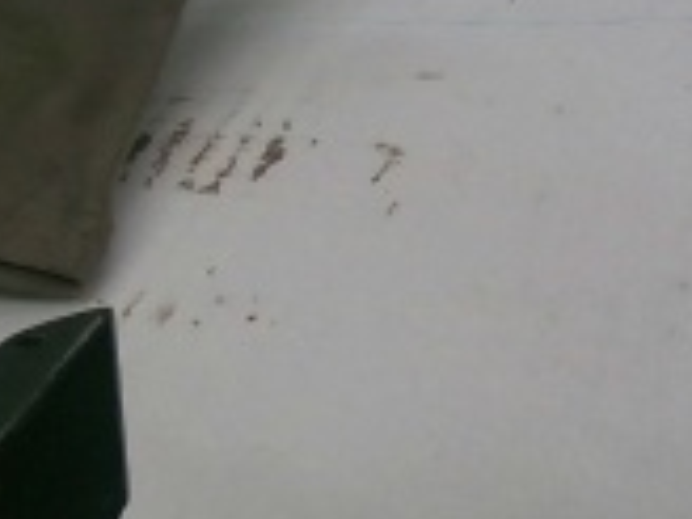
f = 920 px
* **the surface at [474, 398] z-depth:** 168 mm
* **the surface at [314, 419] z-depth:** 175 mm
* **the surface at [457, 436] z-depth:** 163 mm
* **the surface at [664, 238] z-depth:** 182 mm
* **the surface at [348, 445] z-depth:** 168 mm
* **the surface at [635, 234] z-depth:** 186 mm
